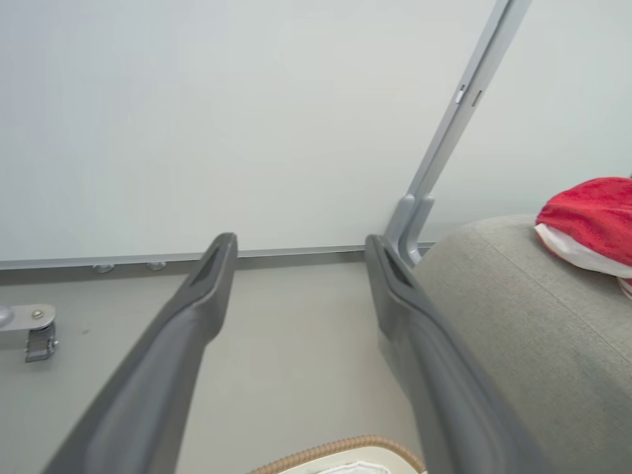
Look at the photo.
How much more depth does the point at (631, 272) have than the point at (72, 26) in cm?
Around 6 cm deeper.
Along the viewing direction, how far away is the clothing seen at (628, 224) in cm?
40 cm, roughly.
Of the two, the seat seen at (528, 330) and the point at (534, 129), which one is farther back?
I'd go with the point at (534, 129).
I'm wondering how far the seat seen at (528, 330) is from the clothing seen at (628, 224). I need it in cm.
Roughly 17 cm in a straight line.
